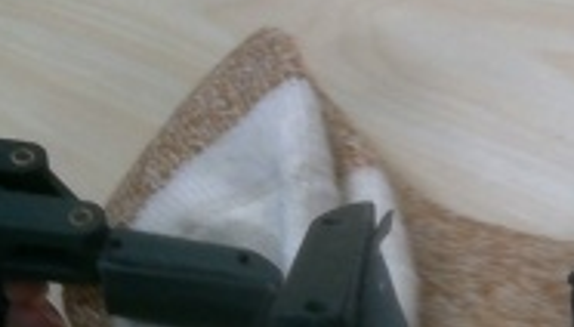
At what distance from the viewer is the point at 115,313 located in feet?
0.523

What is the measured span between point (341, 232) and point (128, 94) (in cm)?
22.4

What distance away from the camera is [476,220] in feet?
0.591

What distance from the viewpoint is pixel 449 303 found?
0.164 meters

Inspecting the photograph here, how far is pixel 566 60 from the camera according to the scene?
183 mm

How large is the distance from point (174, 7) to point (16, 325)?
166mm

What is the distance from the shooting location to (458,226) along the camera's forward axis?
0.566 ft

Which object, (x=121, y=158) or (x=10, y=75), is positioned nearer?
(x=121, y=158)

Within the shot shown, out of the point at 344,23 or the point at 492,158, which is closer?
the point at 492,158

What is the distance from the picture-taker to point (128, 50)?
31.2 cm

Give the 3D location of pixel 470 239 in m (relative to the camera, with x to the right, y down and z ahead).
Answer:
(0.048, 0.019, 0.168)

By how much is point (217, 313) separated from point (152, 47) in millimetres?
174

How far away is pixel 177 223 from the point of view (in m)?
0.183

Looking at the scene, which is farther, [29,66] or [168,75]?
[29,66]

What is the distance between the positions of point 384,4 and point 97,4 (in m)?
0.162

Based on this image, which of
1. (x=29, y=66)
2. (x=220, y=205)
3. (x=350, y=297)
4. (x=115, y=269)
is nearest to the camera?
(x=350, y=297)

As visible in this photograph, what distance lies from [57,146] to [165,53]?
6.4 centimetres

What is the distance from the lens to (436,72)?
209 mm

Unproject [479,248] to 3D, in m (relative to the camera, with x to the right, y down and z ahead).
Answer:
(0.049, 0.022, 0.165)

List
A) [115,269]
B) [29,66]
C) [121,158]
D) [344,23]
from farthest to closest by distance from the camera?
1. [29,66]
2. [121,158]
3. [344,23]
4. [115,269]

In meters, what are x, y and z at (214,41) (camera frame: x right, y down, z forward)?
(-0.027, -0.048, 0.281)

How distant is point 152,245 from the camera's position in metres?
0.154

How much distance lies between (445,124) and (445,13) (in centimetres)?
4.1
